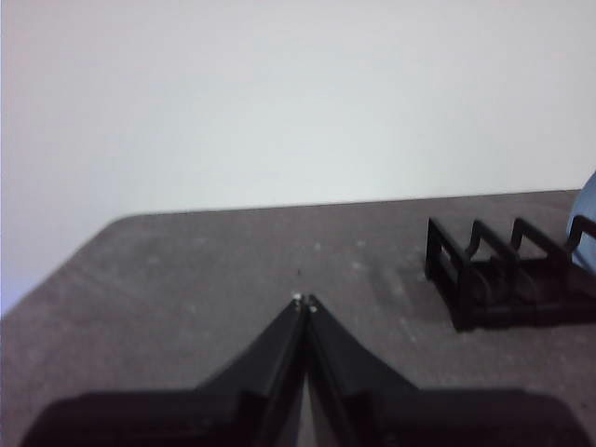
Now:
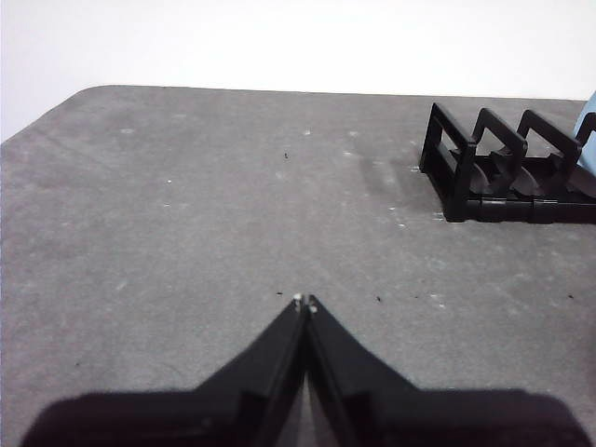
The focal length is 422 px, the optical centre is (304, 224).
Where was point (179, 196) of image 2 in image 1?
[202, 324]
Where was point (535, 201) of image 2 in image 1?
[538, 306]
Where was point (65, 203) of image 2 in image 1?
[99, 340]
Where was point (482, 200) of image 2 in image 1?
[487, 309]
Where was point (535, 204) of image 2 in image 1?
[537, 309]
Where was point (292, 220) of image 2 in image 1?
hidden
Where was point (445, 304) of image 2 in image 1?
hidden
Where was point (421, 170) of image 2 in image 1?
[427, 278]
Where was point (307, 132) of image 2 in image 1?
[318, 246]
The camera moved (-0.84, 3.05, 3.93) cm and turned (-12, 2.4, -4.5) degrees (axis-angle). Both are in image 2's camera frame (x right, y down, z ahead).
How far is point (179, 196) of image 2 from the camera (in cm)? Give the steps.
Same point in image 1: (202, 324)
Lens distortion: small
Without the rotation = (202, 324) rotated by (12, -2.4, 4.5) degrees = (182, 226)
Parallax in y = 226 − 196 = 30 px
Pixels from centre = 226 − 224 = 2 px
Depth = (focal length × move down − pixels from centre × move ahead) / parallax = (422 × 3.05 − 2 × 3.93) / 30 = (1287.1 − 7.86) / 30 = 1279.24 / 30 = 42.6 cm
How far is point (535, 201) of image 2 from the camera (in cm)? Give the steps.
Same point in image 1: (538, 306)
Lens distortion: small
Without the rotation = (538, 306) rotated by (12, -2.4, 4.5) degrees = (507, 232)
Parallax in y = 232 − 201 = 31 px
Pixels from centre = 232 − 224 = 8 px
Depth = (focal length × move down − pixels from centre × move ahead) / parallax = (422 × 3.05 − 8 × 3.93) / 31 = (1287.1 − 31.44) / 31 = 1255.66 / 31 = 40.5 cm
